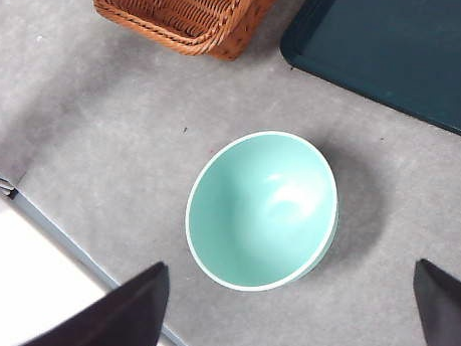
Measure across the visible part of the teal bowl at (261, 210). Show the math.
True span: about 12.1 cm
Edge pixels: (261, 132), (261, 290)
Span in pixels = 290 - 132 = 158 px
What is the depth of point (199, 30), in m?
0.49
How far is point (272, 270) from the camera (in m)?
0.34
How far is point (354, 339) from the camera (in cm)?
32.5
